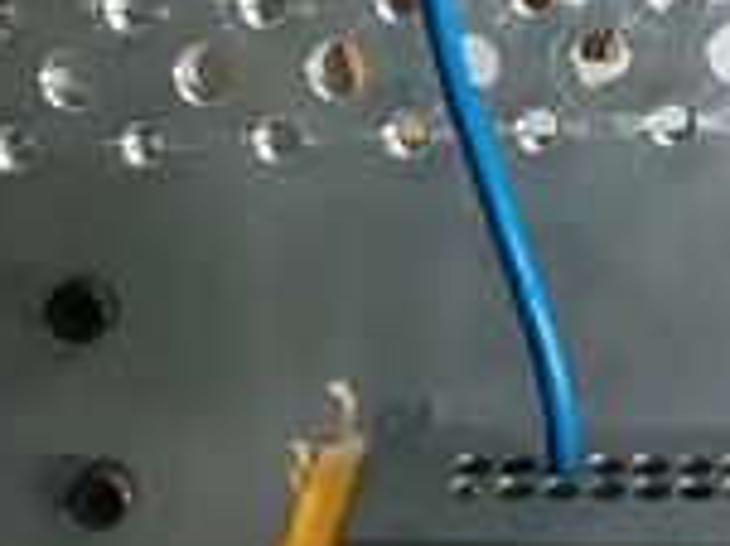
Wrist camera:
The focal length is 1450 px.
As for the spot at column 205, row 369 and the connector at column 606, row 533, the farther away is the spot at column 205, row 369.
